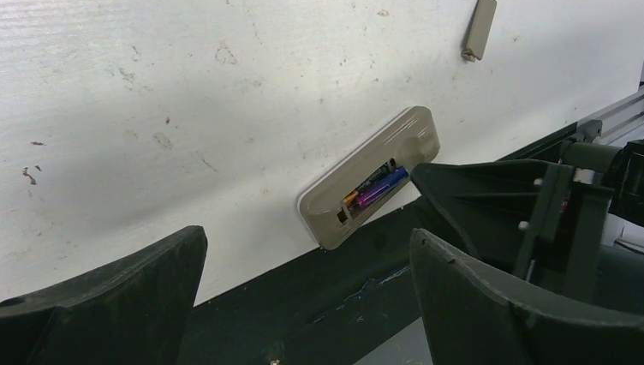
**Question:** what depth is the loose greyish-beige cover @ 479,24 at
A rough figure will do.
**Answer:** 0.32 metres

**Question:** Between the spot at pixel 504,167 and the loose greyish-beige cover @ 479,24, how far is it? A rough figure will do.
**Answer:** 0.17 metres

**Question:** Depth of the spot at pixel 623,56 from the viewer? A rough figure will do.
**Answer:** 0.51 metres

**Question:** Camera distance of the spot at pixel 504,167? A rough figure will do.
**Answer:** 0.21 metres

